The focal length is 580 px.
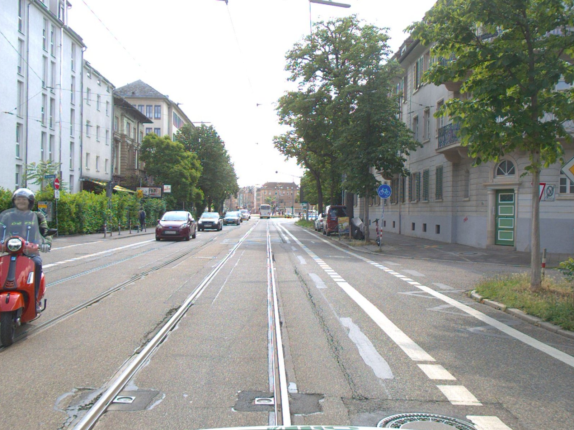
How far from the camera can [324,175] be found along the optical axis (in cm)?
5210

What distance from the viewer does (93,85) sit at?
5513cm

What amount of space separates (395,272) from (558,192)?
11432 mm

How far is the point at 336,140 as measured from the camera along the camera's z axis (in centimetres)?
3298

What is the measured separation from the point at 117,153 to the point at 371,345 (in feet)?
205

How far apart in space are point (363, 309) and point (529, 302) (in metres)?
2.89

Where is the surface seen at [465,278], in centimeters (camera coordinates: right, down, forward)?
(449, 153, 1459)

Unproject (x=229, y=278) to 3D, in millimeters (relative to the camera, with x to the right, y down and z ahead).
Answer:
(-1321, 1386, 13324)

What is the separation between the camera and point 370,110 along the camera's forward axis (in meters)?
27.3

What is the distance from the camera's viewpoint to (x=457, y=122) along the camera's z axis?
10.7m

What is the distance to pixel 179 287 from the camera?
11631mm

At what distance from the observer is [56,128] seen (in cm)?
4558

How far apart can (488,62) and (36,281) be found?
29.6 feet

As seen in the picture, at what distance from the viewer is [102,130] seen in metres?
58.0

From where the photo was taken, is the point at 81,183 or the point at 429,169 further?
the point at 81,183

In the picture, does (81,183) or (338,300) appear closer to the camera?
(338,300)

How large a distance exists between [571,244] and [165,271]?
16.7m

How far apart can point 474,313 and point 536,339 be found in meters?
1.85

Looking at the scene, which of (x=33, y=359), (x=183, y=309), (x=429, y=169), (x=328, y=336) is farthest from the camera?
(x=429, y=169)

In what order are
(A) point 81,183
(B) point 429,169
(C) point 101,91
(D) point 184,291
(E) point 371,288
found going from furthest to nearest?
1. (C) point 101,91
2. (A) point 81,183
3. (B) point 429,169
4. (E) point 371,288
5. (D) point 184,291

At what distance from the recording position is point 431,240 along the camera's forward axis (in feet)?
100.0

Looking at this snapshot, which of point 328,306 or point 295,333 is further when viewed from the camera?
point 328,306

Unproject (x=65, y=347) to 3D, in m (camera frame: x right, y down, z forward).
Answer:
(-2.46, 1.40, 6.41)
